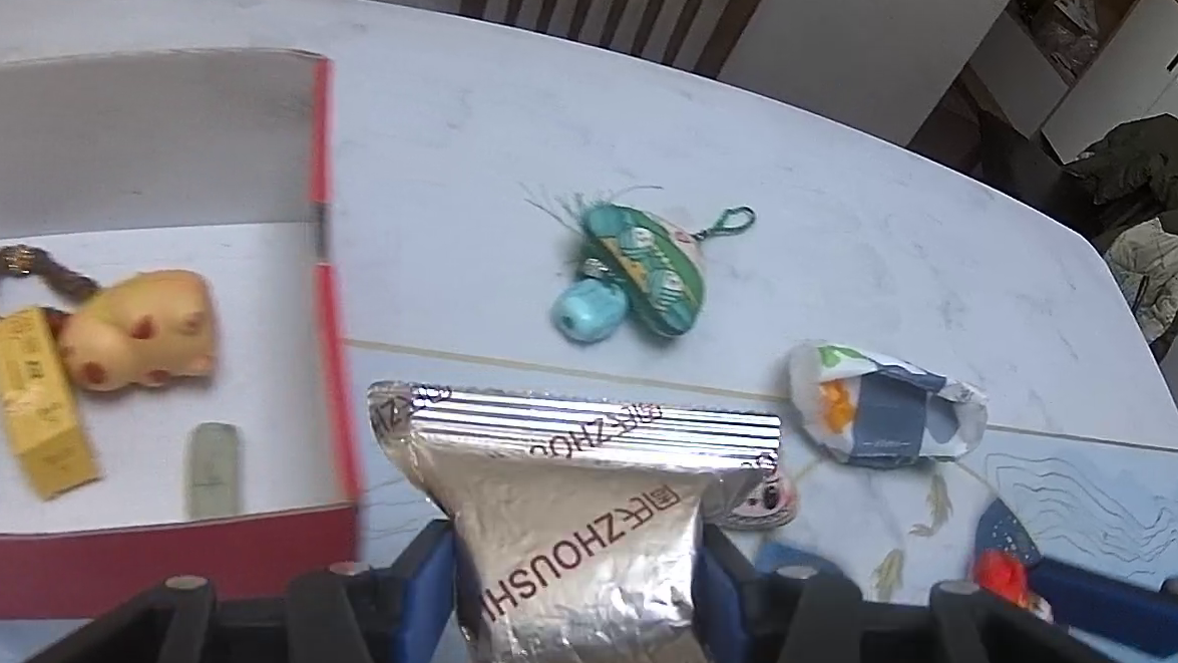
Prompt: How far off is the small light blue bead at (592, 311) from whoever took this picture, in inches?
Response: 14.6 inches.

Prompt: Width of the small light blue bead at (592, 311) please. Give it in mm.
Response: 32 millimetres.

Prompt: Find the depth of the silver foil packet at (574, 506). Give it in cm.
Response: 14.2 centimetres.

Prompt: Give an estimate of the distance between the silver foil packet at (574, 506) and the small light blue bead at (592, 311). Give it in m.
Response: 0.235 metres.

